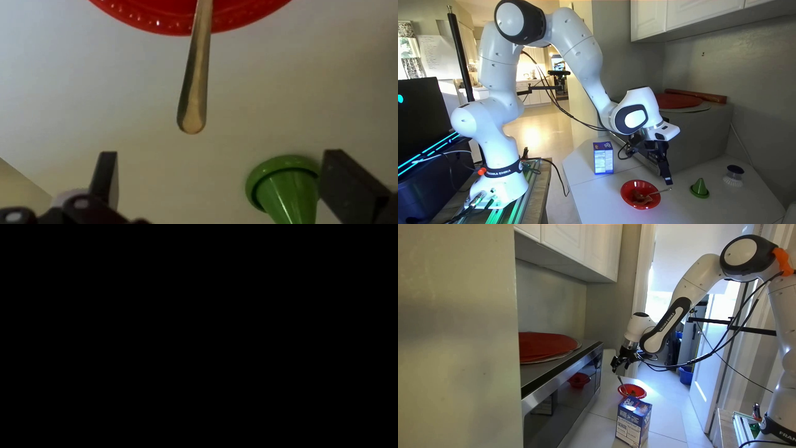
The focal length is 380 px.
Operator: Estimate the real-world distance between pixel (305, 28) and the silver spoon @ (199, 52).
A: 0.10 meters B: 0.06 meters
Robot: A
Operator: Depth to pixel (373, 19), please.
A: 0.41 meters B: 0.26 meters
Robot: B
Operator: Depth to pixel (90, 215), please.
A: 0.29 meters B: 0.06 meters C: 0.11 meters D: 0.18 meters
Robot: C
